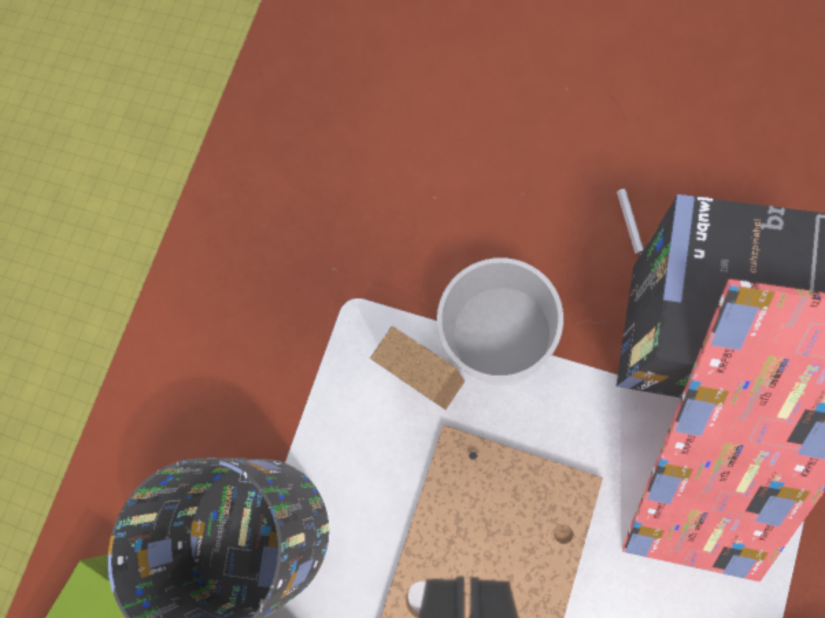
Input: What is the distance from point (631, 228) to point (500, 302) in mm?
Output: 96 mm.
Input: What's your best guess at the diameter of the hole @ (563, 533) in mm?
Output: 11 mm.
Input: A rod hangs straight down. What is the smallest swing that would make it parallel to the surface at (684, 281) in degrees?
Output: 90 degrees.
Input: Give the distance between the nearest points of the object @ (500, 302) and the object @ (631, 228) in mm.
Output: 68 mm.
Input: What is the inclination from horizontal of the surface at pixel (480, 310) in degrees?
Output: 0 degrees.
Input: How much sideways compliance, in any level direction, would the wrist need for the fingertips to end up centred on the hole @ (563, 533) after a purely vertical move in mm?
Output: 40 mm.
